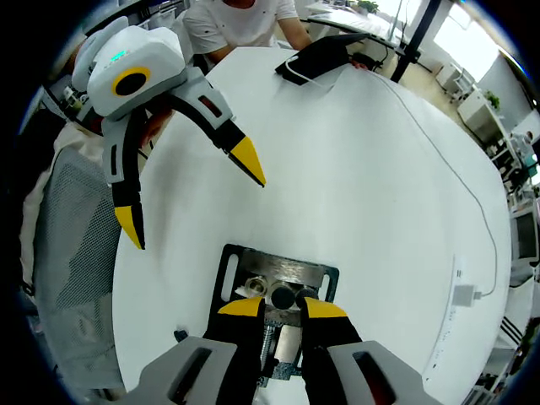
How far from the camera would you say the spot at <364, 176> is? Answer: Roughly 9.2 inches.
Estimate how far from the lens the spot at <344, 212> is. Answer: Roughly 8.6 inches.
Tell me which of the spot at <398, 179> and the spot at <393, 258> is more distant from the lens. Answer: The spot at <398, 179>.
